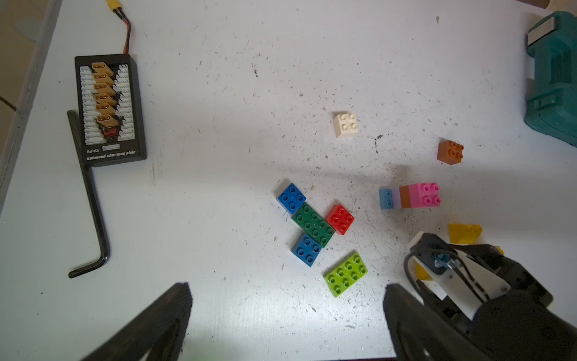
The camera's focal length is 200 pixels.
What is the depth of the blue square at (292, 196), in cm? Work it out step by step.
True size ≈ 3.3 cm
Edges: (284, 207), (299, 190)
Size in the image = √((299 - 284)² + (207 - 190)²) = 23 px
Depth = focal length · true size / size in the image = 200 · 3.3 / 23 = 28.7 cm
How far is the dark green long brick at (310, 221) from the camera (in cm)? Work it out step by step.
True size ≈ 6.3 cm
Edges: (298, 210), (329, 240)
Size in the image = √((329 - 298)² + (240 - 210)²) = 43 px
Depth = focal length · true size / size in the image = 200 · 6.3 / 43 = 29.3 cm
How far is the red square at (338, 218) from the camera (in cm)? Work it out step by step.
True size ≈ 3.5 cm
Edges: (330, 210), (348, 227)
Size in the image = √((348 - 330)² + (227 - 210)²) = 25 px
Depth = focal length · true size / size in the image = 200 · 3.5 / 25 = 28.0 cm
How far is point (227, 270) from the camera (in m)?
0.281
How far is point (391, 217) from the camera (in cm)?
33.6
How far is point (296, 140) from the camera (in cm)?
32.9
